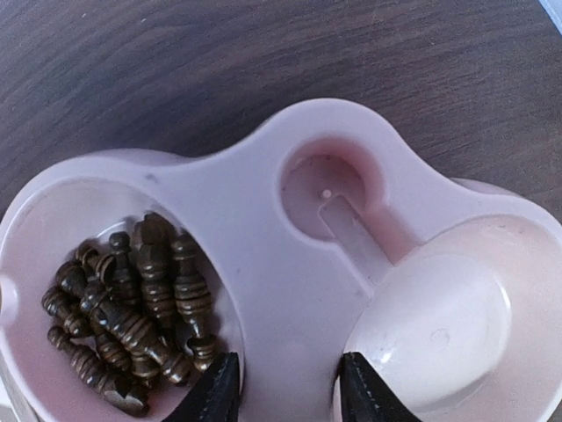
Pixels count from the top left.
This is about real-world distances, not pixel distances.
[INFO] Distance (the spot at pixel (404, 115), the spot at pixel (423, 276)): 3 inches
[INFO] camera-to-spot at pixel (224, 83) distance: 6 inches
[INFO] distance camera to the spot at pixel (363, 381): 3 inches
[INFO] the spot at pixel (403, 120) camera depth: 6 inches
